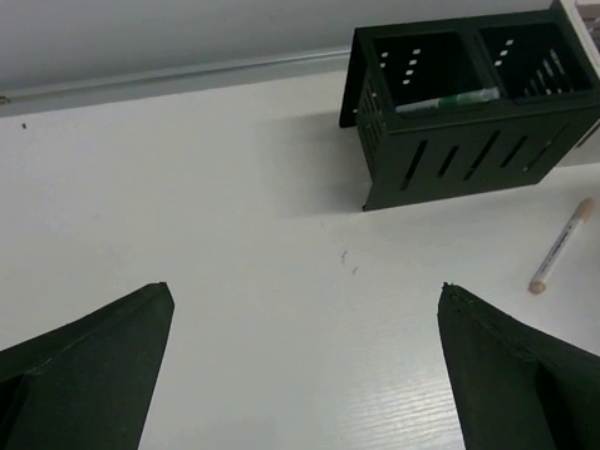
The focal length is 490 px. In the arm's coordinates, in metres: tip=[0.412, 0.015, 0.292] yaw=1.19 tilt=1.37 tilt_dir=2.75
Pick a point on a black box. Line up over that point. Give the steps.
Black box: pixel (502, 143)
Going straight down, the gripper lands at: (297, 425)
Gap right in the image ≈ 0.168 m
Gap up in the image ≈ 0.207 m
Image right, in the arm's axes = (cos(yaw), sin(yaw)) = (cos(1.19), sin(1.19)) = (0.372, 0.928)
Image up, in the arm's axes = (-sin(yaw), cos(yaw)) = (-0.928, 0.372)
Move = gap right × image right + gap up × image up = 0.168 × (0.372, 0.928) + 0.207 × (-0.928, 0.372) = (-0.130, 0.233) m
New position = tip + move = (0.412, 0.015) + (-0.130, 0.233) = (0.282, 0.248) m
Distance to move = √((-0.130)² + 0.233²) = 0.267 m
Lined up to begin with (within 0.02 m)? 0.267 ≥ 0.02, so no
